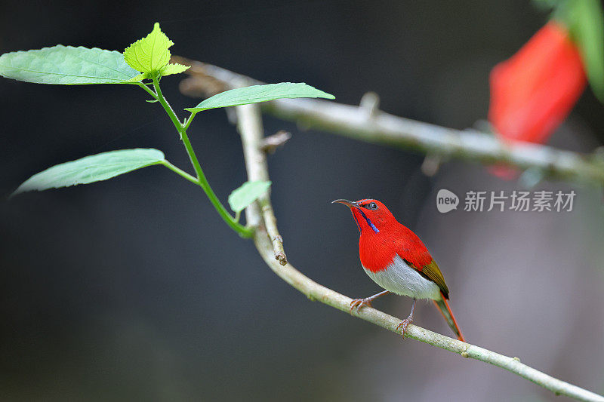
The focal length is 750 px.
How far from the camera would you say the green stem is?
=> roughly 16.0 inches
Could you estimate how far the light green young leaf near <92, 169> is from the camera?
=> roughly 15.8 inches
At what distance from the camera does the point at <383, 226> appear?
=> roughly 14.3 inches
Taking 7 inches as the threshold, is the point at <391, 253> beyond it from the camera? True or false?
=> true
Depth to the point at <365, 208>, please.
=> roughly 14.3 inches
Depth to the point at <30, 66>, please.
=> roughly 14.3 inches
